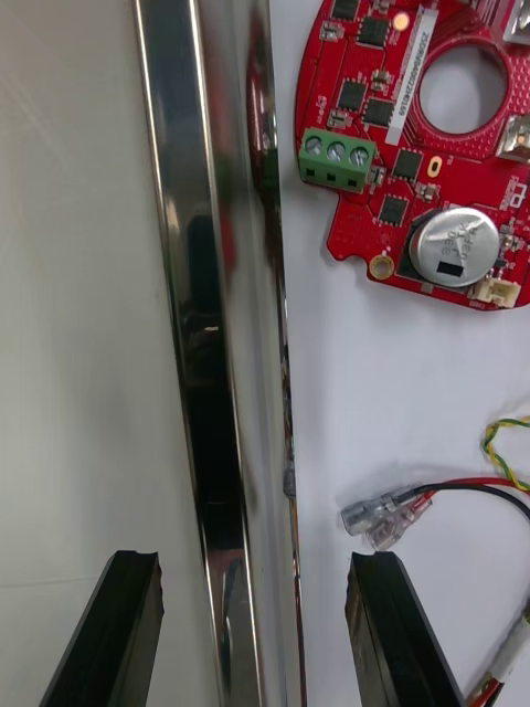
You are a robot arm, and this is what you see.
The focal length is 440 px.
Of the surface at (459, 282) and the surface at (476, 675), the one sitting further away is the surface at (476, 675).
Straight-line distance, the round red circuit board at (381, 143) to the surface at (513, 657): 165 mm.
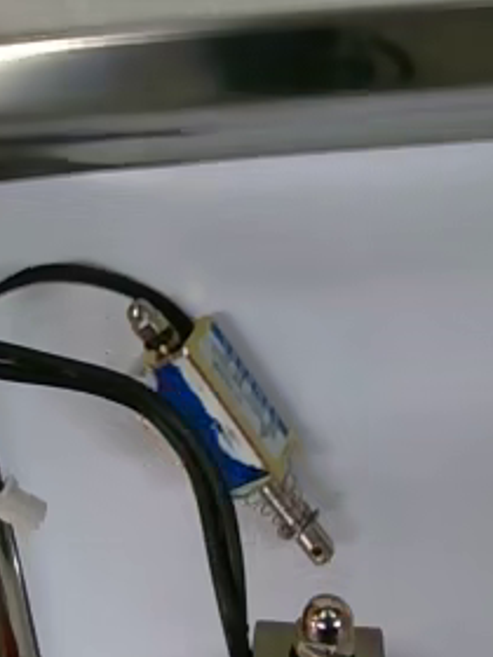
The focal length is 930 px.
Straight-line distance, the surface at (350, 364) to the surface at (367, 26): 67 mm.
